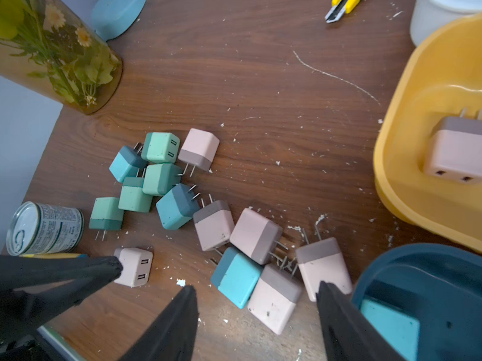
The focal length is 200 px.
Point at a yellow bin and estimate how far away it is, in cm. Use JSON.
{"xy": [467, 69], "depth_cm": 19.0}
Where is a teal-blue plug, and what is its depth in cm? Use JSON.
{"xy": [176, 206], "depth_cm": 27.1}
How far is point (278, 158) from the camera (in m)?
0.266
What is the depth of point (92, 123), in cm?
45.3
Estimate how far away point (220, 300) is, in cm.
24.2
